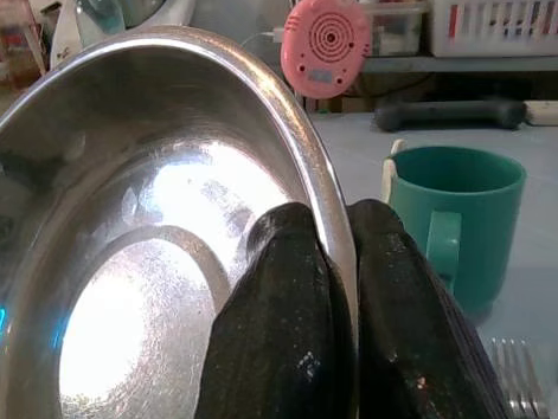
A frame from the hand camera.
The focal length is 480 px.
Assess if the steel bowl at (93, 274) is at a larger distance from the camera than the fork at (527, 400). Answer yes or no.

No

